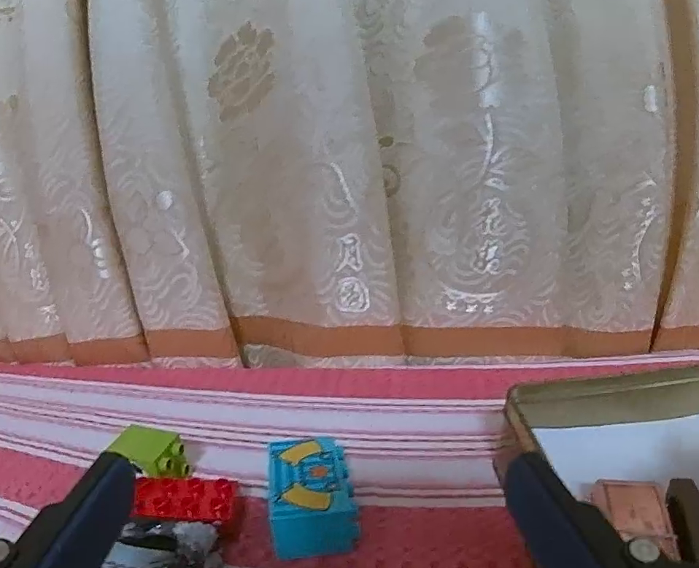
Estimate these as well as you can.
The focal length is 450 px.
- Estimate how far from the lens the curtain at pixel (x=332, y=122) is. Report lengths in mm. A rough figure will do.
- 327 millimeters
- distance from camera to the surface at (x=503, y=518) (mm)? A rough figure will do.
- 212 millimeters
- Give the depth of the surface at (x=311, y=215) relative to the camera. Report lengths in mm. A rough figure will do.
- 359 millimeters
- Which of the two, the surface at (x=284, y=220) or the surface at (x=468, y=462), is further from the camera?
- the surface at (x=284, y=220)
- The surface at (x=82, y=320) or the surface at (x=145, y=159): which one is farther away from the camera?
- the surface at (x=82, y=320)
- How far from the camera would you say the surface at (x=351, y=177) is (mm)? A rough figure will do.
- 343 millimeters
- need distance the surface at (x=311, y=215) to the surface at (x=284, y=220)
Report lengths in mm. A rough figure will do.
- 28 millimeters
